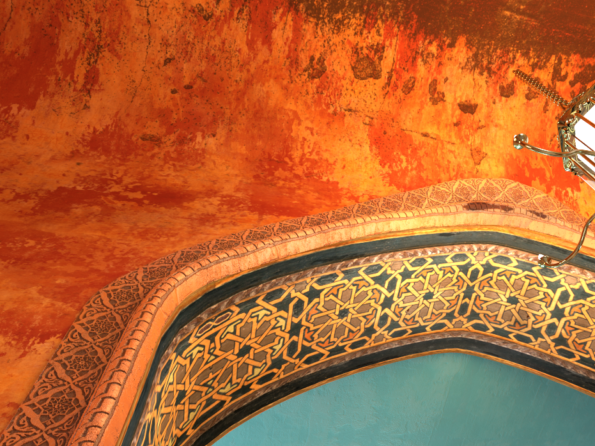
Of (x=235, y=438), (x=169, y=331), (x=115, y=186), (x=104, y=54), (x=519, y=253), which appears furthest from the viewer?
(x=235, y=438)

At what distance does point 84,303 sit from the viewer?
7.76 feet

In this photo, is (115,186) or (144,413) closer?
(144,413)

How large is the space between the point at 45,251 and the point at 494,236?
8.51ft

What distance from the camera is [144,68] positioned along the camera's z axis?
3893mm

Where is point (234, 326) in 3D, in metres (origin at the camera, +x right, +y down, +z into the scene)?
(-0.31, 0.54, 2.90)

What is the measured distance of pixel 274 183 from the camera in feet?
11.7

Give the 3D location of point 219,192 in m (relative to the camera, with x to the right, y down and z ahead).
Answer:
(-0.45, -0.17, 3.43)

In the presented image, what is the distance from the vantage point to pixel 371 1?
3.80 m

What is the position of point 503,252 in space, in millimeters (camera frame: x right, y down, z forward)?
(1440, 197, 3645)

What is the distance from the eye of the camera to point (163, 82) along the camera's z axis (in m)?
3.87

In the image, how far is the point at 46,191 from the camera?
320 centimetres

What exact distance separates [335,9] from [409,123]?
91 centimetres

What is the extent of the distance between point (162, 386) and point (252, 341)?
0.70m

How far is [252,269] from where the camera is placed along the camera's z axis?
2.82 metres

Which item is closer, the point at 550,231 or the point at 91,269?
the point at 91,269

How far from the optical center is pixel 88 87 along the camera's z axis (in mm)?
3824

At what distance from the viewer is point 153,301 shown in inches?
89.3

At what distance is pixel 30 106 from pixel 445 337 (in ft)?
10.2

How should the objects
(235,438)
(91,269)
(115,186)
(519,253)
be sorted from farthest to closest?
(235,438) → (519,253) → (115,186) → (91,269)

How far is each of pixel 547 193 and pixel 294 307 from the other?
1980mm

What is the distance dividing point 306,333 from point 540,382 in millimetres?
2337

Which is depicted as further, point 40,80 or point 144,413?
point 40,80
